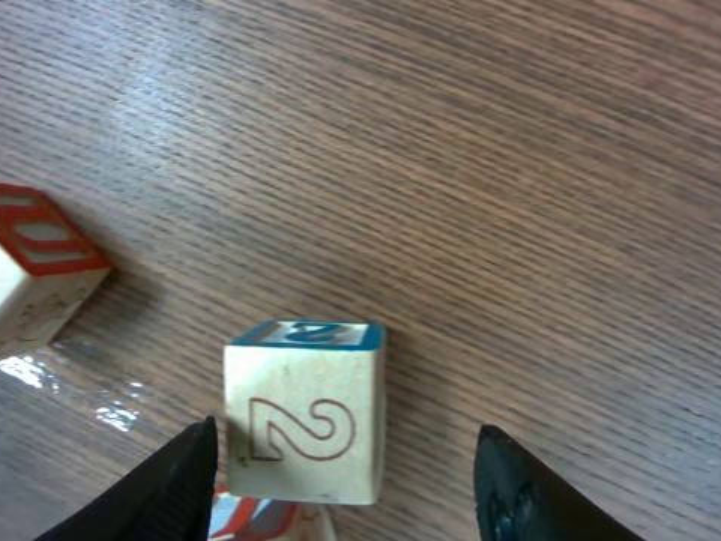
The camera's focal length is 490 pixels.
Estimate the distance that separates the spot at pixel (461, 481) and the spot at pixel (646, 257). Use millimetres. 68 mm
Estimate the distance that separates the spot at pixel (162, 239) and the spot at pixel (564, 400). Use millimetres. 105 mm
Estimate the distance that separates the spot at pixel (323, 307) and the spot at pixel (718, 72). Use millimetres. 102 mm
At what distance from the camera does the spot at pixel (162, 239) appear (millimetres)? 122 mm
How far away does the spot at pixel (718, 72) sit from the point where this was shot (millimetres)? 107 mm
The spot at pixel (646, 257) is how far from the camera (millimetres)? 112 mm
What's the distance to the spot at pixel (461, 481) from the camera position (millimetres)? 120 mm
